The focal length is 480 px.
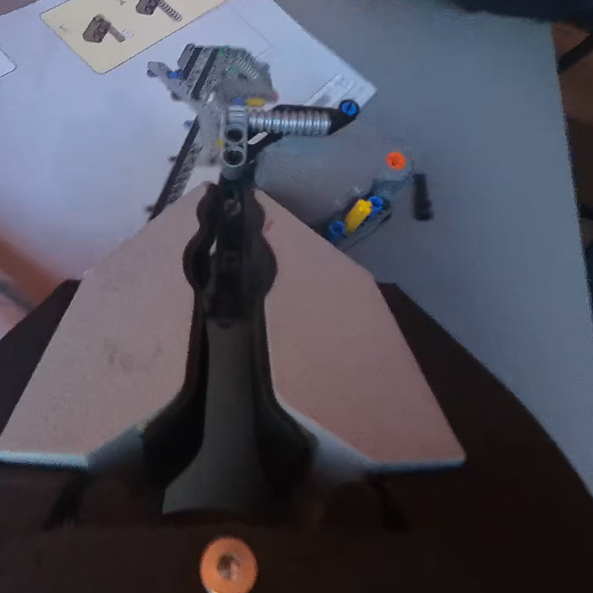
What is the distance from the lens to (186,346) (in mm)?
81

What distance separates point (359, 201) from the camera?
0.501 feet

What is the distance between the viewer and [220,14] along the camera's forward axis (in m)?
0.213

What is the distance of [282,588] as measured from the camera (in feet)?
0.174

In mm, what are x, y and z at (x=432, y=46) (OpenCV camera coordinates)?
(77, -148, 275)

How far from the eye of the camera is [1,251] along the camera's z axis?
0.468 feet

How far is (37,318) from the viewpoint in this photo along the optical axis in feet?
0.268

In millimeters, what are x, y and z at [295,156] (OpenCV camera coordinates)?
(-1, -46, 150)

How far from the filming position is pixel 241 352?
0.561 ft

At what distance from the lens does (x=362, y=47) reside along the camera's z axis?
249 mm

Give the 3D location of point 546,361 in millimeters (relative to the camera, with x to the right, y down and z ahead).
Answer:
(108, 26, 234)

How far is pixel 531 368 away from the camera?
0.229 m
